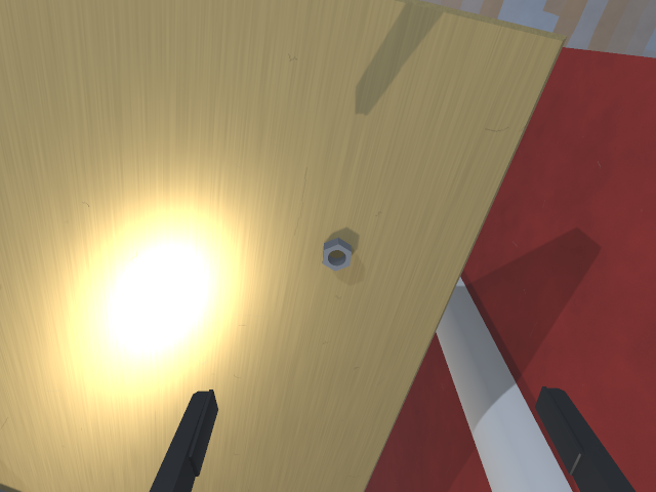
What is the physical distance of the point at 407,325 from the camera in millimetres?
212

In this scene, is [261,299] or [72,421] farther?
[72,421]

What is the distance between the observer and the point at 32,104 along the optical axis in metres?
0.154

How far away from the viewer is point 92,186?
17.1cm

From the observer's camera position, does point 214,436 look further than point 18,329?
Yes

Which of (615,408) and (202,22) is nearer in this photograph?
(202,22)

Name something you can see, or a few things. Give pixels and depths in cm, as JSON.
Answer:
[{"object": "nut", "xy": [340, 260], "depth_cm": 18.7}]

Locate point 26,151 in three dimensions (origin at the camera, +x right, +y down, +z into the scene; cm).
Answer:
(-12.5, -3.9, 16.4)

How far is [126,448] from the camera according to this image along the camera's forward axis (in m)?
0.265

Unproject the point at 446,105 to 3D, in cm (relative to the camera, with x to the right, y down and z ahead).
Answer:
(4.7, -5.6, 15.5)

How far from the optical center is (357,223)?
0.595ft

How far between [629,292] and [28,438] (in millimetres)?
408

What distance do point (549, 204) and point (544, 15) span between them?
55.8 centimetres

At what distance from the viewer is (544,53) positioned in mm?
146

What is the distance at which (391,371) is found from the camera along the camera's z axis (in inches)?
9.02

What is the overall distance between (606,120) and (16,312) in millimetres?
415

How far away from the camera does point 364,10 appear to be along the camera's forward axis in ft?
0.457

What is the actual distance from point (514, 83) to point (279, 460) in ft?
0.868
